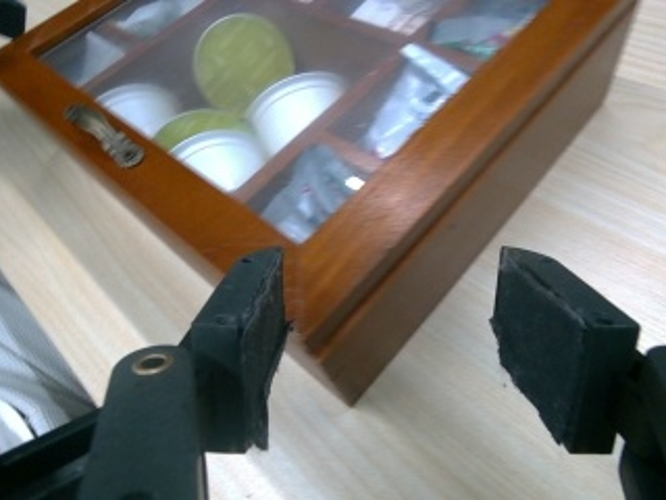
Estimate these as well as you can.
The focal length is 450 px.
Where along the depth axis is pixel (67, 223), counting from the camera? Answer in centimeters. 25.4 centimeters.
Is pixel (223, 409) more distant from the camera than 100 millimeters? No.
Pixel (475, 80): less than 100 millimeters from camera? No.
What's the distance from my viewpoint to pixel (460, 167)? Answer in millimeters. 137 millimeters.
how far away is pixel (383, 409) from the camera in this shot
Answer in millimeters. 163 millimeters.
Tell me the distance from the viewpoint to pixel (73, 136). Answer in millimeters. 188 millimeters.
